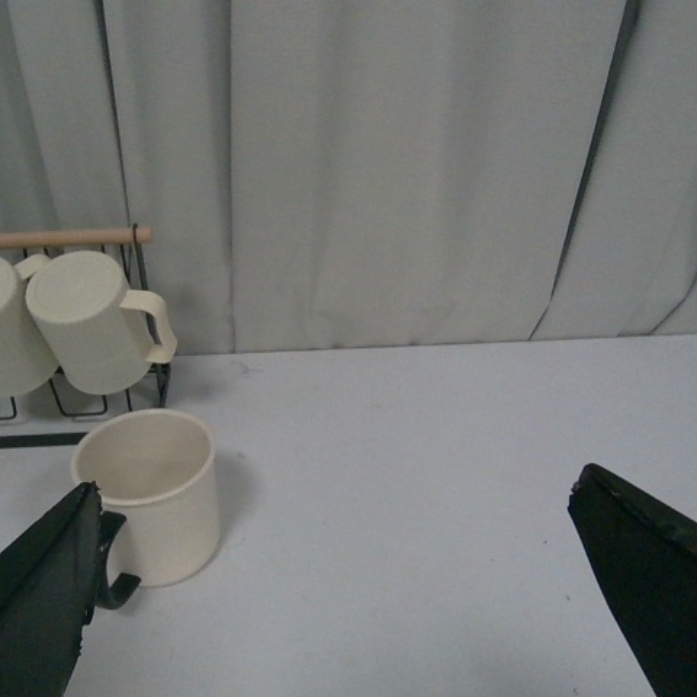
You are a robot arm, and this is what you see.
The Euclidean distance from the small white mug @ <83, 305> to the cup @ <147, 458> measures 123 mm.
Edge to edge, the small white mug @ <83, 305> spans 85 mm.
